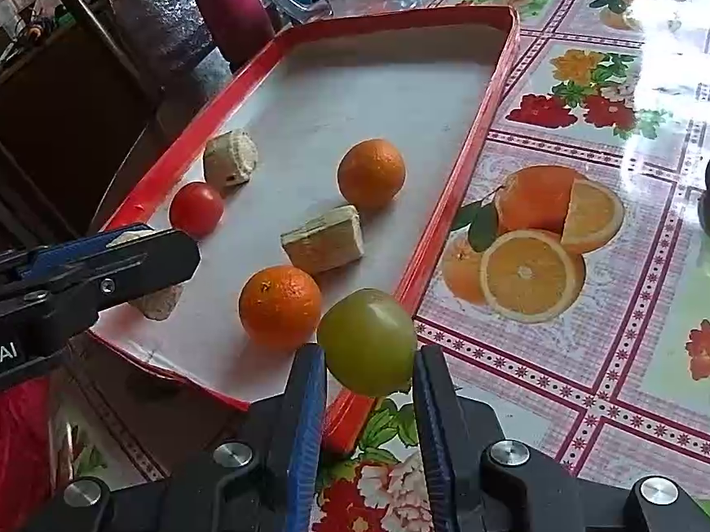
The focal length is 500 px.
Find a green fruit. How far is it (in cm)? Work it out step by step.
Pixel: (368, 342)
Opposite edges: (349, 294), (390, 393)
Size in pixels = √((390 - 349)² + (393 - 294)²) = 107 px
Real size ≈ 2.7 cm
Distance = focal length · real size / size in pixels = 500 · 2.7 / 107 = 12.6 cm
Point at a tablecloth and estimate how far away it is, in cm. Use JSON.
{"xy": [677, 401], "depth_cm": 14.5}
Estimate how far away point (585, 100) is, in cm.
26.9
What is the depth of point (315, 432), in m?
0.092
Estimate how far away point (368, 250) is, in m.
0.242
